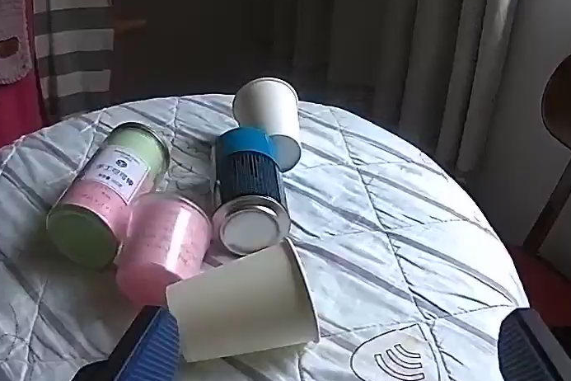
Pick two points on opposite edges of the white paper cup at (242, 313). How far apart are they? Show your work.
Physical span ≈ 5.8 cm
Edges: (227, 263), (254, 351)
Span in the image = √((254 - 227)² + (351 - 263)²) = 92 px
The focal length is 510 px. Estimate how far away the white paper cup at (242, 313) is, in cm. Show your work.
Distance from the camera = focal length · physical span / span in the image = 510 · 5.8 / 92 = 32.2 cm
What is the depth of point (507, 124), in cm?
97.5
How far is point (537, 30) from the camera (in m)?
0.863
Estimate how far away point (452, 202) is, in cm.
49.5
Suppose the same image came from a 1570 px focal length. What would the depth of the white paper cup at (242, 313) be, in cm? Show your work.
Distance from the camera = focal length · physical span / span in the image = 1570 · 5.8 / 92 = 99.0 cm
